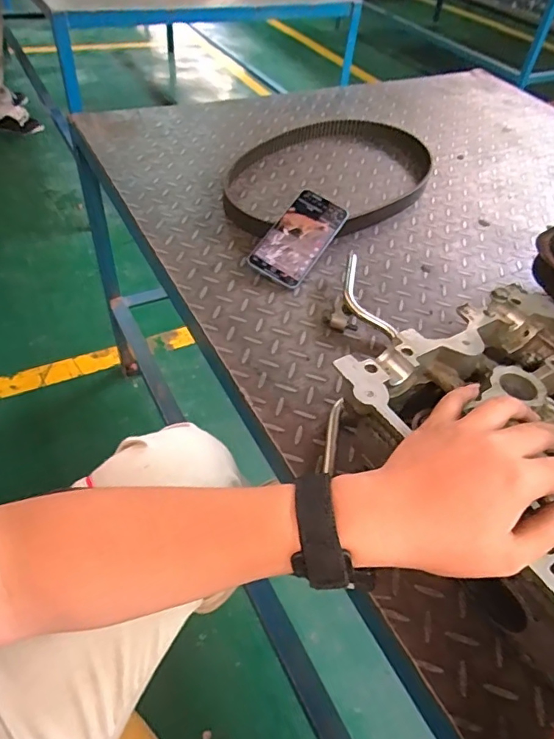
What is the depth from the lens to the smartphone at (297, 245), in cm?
68.0
